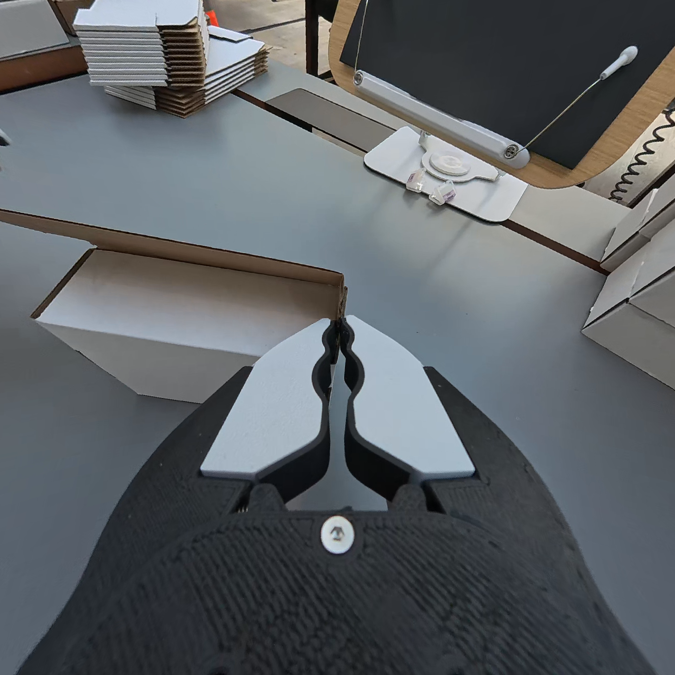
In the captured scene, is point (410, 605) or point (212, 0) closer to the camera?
point (410, 605)

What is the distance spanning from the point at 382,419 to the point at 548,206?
1.596 ft

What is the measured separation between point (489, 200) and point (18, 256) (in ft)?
1.829

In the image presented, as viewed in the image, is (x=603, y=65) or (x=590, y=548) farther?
(x=603, y=65)

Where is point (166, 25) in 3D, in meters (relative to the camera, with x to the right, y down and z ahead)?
(-0.239, -0.435, 0.394)

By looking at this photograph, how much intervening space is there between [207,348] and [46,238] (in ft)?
1.028

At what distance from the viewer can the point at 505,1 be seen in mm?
248

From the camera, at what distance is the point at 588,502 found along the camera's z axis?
0.213 metres

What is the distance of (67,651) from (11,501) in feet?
0.776

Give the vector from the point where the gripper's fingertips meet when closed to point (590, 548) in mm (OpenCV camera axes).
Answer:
(177, 155, 53)

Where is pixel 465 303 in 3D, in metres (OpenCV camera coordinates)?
(0.137, -0.036, 0.304)

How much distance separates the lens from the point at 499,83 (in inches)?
10.40

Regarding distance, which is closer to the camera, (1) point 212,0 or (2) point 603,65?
(2) point 603,65

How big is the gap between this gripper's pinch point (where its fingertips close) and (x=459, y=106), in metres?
0.292

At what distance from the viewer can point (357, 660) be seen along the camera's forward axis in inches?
1.48

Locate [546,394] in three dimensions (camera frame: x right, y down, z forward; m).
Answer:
(0.189, 0.051, 0.256)

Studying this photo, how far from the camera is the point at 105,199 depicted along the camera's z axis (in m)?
0.341

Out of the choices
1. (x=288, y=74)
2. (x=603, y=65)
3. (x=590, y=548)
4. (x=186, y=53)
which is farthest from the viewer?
(x=288, y=74)

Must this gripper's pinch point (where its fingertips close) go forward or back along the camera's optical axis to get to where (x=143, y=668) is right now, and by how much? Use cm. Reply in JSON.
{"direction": "back", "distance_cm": 10.8}

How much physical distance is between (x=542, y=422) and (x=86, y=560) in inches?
13.54

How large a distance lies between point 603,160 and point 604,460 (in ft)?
0.834

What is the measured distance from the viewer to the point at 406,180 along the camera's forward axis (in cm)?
40.5

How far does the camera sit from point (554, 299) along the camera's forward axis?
31.6cm

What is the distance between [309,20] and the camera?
6.030 feet

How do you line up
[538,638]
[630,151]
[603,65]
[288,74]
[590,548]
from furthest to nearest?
[630,151], [288,74], [603,65], [590,548], [538,638]

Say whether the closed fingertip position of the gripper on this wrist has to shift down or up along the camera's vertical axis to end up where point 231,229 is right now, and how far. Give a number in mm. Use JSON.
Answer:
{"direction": "up", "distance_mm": 119}

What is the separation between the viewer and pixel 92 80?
40.3cm
